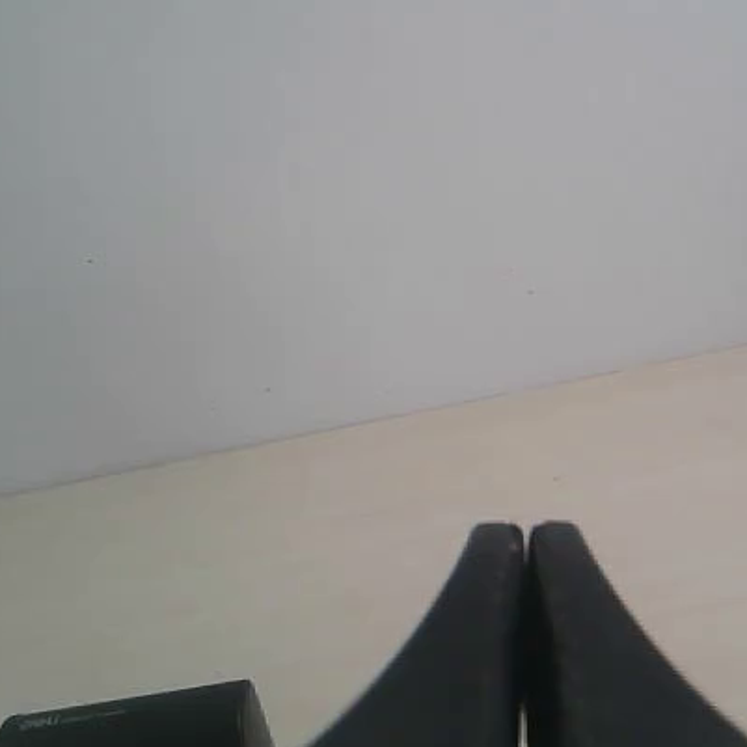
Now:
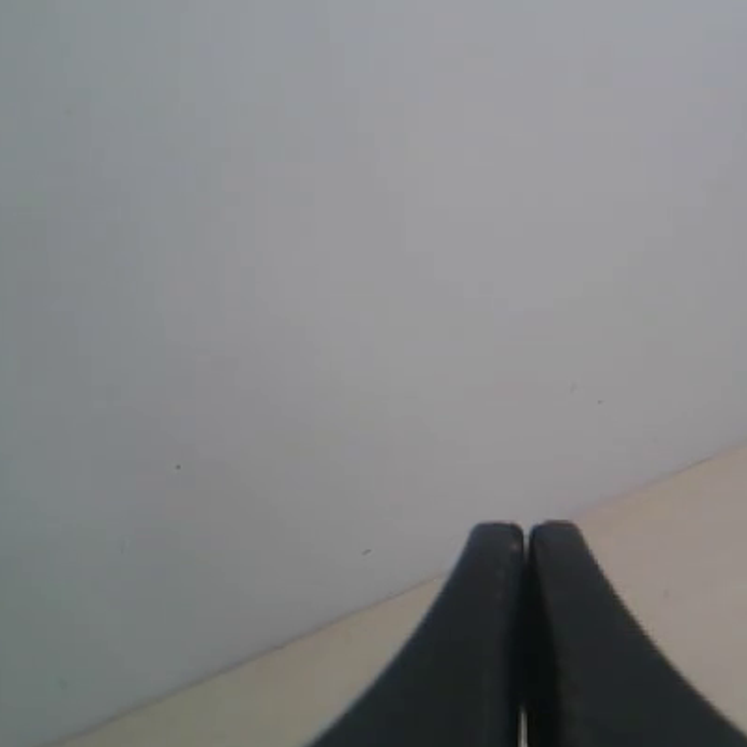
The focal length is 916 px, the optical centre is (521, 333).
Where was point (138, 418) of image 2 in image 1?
[54, 201]
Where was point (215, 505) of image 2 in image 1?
[118, 310]
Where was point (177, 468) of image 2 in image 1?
[86, 263]
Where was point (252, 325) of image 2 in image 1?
[194, 131]
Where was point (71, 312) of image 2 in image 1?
[2, 70]
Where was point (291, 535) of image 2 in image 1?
[192, 357]
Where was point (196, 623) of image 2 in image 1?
[76, 424]
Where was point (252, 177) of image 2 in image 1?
out of view
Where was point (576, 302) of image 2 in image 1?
[529, 187]
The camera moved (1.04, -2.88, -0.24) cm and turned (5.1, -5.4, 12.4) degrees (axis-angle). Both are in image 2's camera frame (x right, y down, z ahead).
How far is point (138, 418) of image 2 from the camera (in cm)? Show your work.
In image 1: (54, 201)
Lens distortion: small
With the camera's turn undone = (54, 201) rotated by (-5.1, 5.4, -12.4) degrees = (151, 376)
Parallax in y = 376 - 418 = -42 px
Pixels from centre = 376 - 333 = 43 px
Depth = (focal length * move down - pixels from centre * move ahead) / parallax = (916 * (-2.88) - 43 * (-0.24)) / (-42) = (-2638.08 - (-10.32)) / (-42) = -2627.76 / (-42) = 62.6 cm
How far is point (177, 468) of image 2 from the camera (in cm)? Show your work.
In image 1: (86, 263)
Lens distortion: small
With the camera's turn undone = (86, 263) rotated by (-5.1, 5.4, -12.4) degrees = (190, 428)
Parallax in y = 428 - 468 = -40 px
Pixels from centre = 428 - 333 = 95 px
Depth = (focal length * move down - pixels from centre * move ahead) / parallax = (916 * (-2.88) - 95 * (-0.24)) / (-40) = (-2638.08 - (-22.8)) / (-40) = -2615.28 / (-40) = 65.4 cm
